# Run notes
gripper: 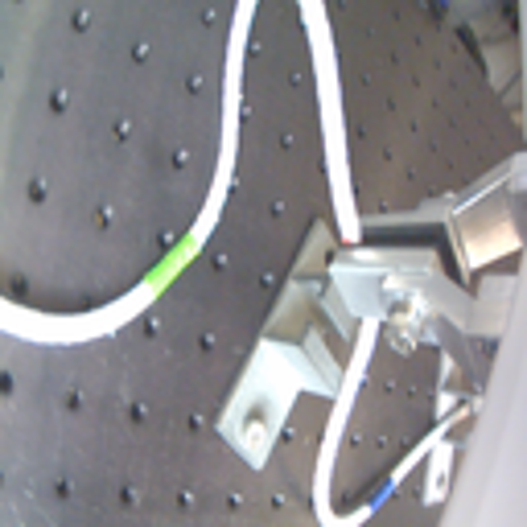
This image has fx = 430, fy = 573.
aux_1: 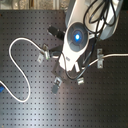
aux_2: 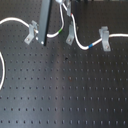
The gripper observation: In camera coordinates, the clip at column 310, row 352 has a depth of 16.5 cm.
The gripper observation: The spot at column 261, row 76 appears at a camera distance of 18.8 cm.
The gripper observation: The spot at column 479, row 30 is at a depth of 127.1 cm.
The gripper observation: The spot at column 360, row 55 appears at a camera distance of 23.0 cm.
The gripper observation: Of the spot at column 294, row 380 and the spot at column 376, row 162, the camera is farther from the spot at column 376, row 162.
